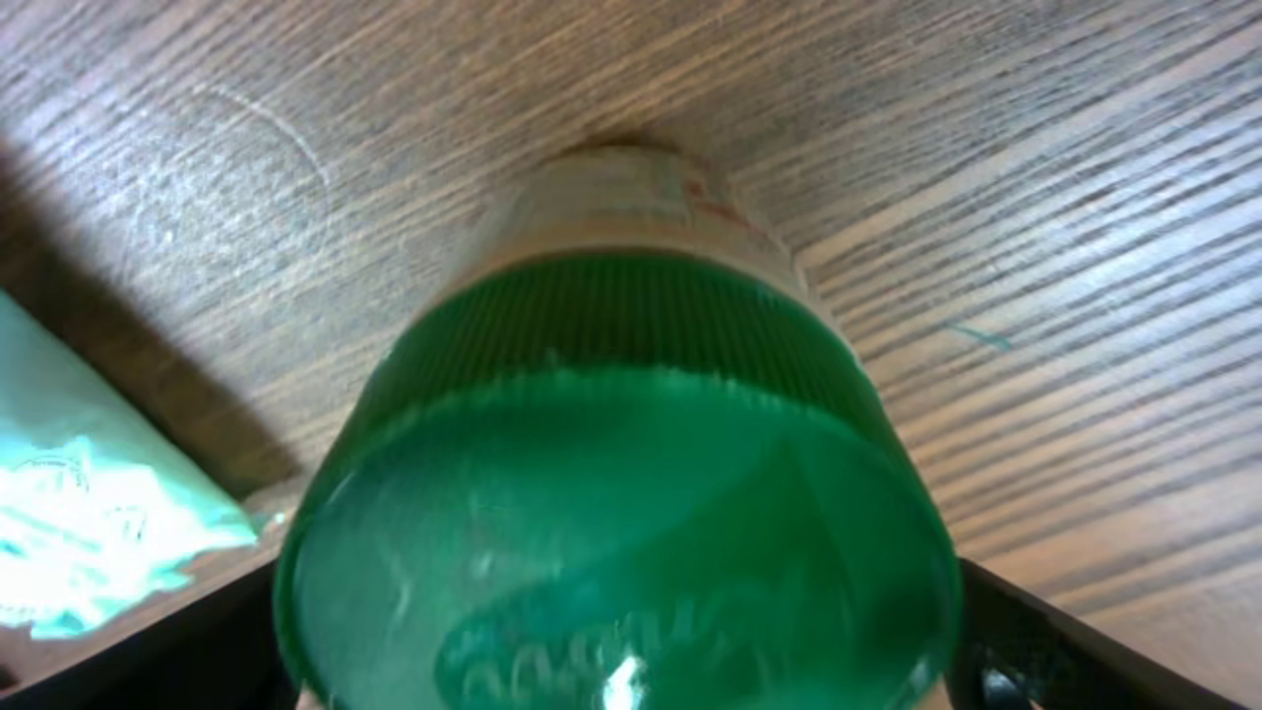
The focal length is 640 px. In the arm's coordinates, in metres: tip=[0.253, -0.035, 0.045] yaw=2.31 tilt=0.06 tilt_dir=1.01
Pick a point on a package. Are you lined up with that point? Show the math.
Package: pixel (115, 511)
Going straight down, the gripper lands at: (622, 389)
Error right in the picture ~ -0.107 m
Error up in the picture ~ -0.018 m
Picture right, in the arm's axes = (cos(yaw), sin(yaw)) = (cos(2.31), sin(2.31)) = (-0.674, 0.739)
Picture up, in the arm's axes = (-sin(yaw), cos(yaw)) = (-0.739, -0.674)
Move = error right * picture right + error up * picture up = -0.107 * (-0.674, 0.739) + (-0.018) * (-0.739, -0.674) = (0.085, -0.067) m
New position = tip + move = (0.253, -0.035) + (0.085, -0.067) = (0.338, -0.102) m
Length of the move = sqrt(0.085**2 + (-0.067)**2) = 0.108 m
Lined up (within 0.02 m)? 0.108 >= 0.02, so no
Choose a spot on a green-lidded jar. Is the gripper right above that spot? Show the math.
Green-lidded jar: pixel (620, 525)
Going straight down, the gripper lands at: (622, 389)
Error right in the picture ~ 0.000 m
Error up in the picture ~ 0.035 m, after correcting for the viewing angle (in raw pixels, the point is below the landing spot)
Picture right, in the arm's axes = (cos(yaw), sin(yaw)) = (cos(2.31), sin(2.31)) = (-0.674, 0.739)
Picture up, in the arm's axes = (-sin(yaw), cos(yaw)) = (-0.739, -0.674)
Move = error right * picture right + error up * picture up = 0.000 * (-0.674, 0.739) + 0.035 * (-0.739, -0.674) = (-0.026, -0.024) m
New position = tip + move = (0.253, -0.035) + (-0.026, -0.024) = (0.227, -0.059) m
Length of the move = sqrt((-0.026)**2 + (-0.024)**2) = 0.035 m
Lined up (within 0.02 m)? 0.035 >= 0.02, so no
